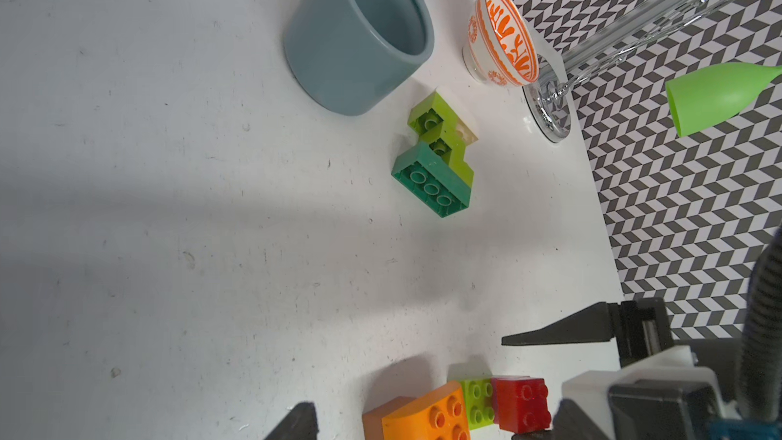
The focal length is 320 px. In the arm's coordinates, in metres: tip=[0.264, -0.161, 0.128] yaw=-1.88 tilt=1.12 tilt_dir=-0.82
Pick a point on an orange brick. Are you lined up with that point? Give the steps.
Orange brick: pixel (425, 429)
Going straight down, the gripper lands at: (266, 398)
Error right in the image ≈ 0.079 m
Error up in the image ≈ -0.016 m
Image right, in the arm's axes = (cos(yaw), sin(yaw)) = (cos(-1.88), sin(-1.88)) = (-0.304, -0.953)
Image up, in the arm's axes = (-sin(yaw), cos(yaw)) = (0.953, -0.304)
Move = error right · image right + error up · image up = 0.079 · (-0.304, -0.953) + (-0.016) · (0.953, -0.304) = (-0.039, -0.070) m
Goal = tip + move = (0.264, -0.161) + (-0.039, -0.070) = (0.225, -0.231) m
Distance to move = √((-0.039)² + (-0.070)²) = 0.080 m
Lined up (within 0.02 m)? 0.080 ≥ 0.02, so no
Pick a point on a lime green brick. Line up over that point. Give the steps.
Lime green brick: pixel (476, 389)
Going straight down, the gripper lands at: (266, 398)
Error right in the image ≈ 0.134 m
Error up in the image ≈ 0.003 m
Image right, in the arm's axes = (cos(yaw), sin(yaw)) = (cos(-1.88), sin(-1.88)) = (-0.304, -0.953)
Image up, in the arm's axes = (-sin(yaw), cos(yaw)) = (0.953, -0.304)
Move = error right · image right + error up · image up = 0.134 · (-0.304, -0.953) + 0.003 · (0.953, -0.304) = (-0.038, -0.129) m
Goal = tip + move = (0.264, -0.161) + (-0.038, -0.129) = (0.226, -0.290) m
Distance to move = √((-0.038)² + (-0.129)²) = 0.134 m
Already lined up (within 0.02 m)? 0.134 ≥ 0.02, so no
